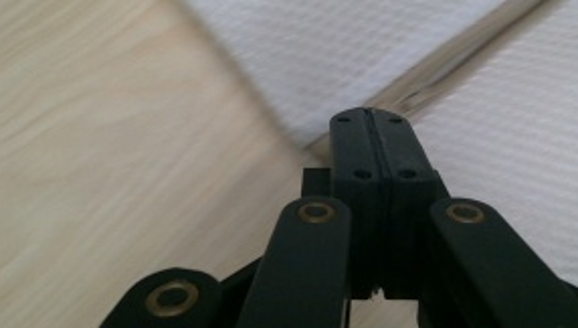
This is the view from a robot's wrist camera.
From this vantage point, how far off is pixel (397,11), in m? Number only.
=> 0.145
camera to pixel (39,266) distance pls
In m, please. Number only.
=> 0.141
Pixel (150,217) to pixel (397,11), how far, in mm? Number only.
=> 105
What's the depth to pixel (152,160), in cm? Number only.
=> 14.4
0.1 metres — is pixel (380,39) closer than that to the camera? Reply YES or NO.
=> NO
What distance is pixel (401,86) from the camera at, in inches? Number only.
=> 5.5
